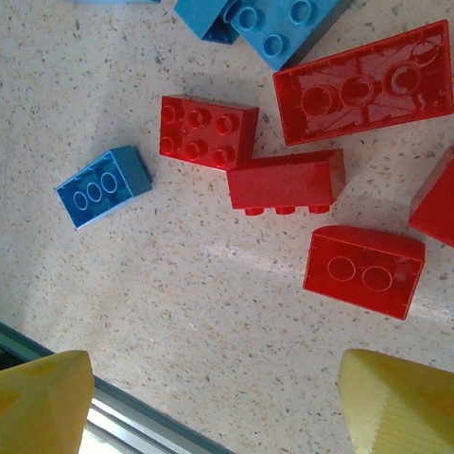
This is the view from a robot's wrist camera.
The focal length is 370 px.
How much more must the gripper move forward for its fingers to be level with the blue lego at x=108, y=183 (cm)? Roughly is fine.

Approx. 15 centimeters.

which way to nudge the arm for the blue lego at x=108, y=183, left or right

Left.

